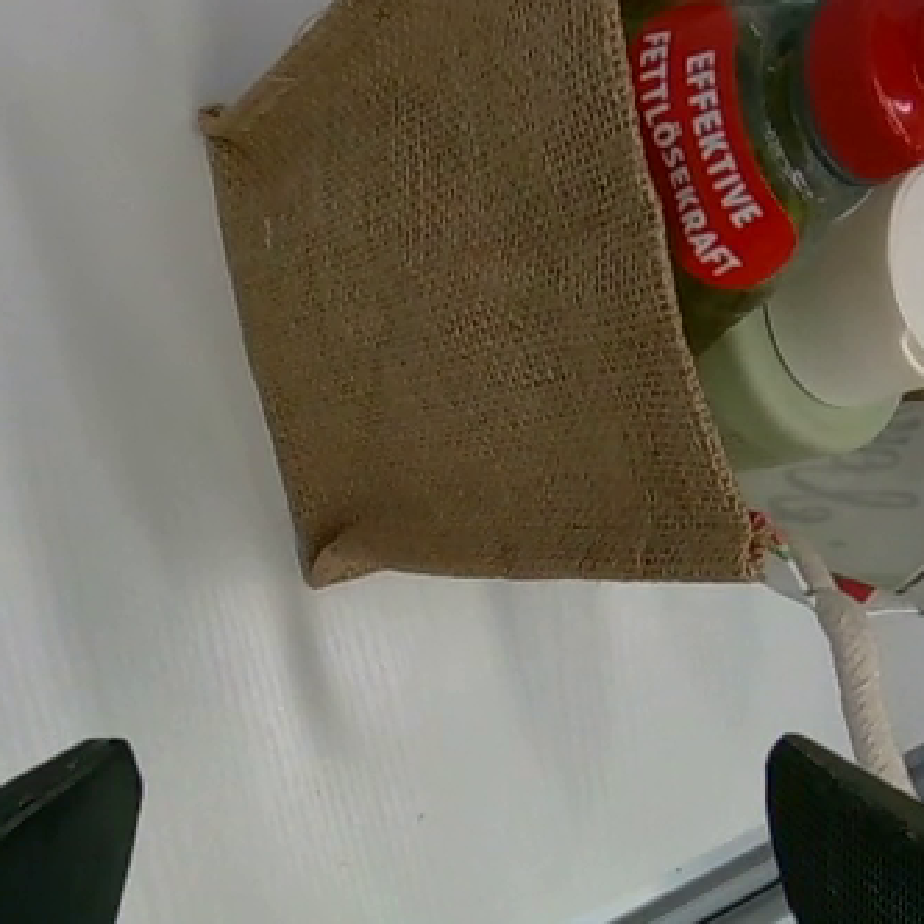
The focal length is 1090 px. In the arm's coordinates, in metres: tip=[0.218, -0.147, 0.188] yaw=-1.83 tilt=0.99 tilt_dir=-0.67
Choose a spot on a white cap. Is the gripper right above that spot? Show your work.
White cap: pixel (900, 304)
Going straight down, the gripper lands at: (121, 697)
Offset right in the picture ≈ 0.120 m
Offset up in the picture ≈ 0.086 m
Picture right, in the arm's axes = (cos(yaw), sin(yaw)) = (cos(-1.83), sin(-1.83)) = (-0.256, -0.967)
Picture up, in the arm's axes = (-sin(yaw), cos(yaw)) = (0.967, -0.256)
Move = offset right · picture right + offset up · picture up = 0.120 · (-0.256, -0.967) + 0.086 · (0.967, -0.256) = (0.052, -0.138) m
Target = tip + move = (0.218, -0.147) + (0.052, -0.138) = (0.270, -0.285) m
Length of the move = √(0.052² + (-0.138)²) = 0.147 m
Lined up (within 0.02 m)? 0.147 ≥ 0.02, so no
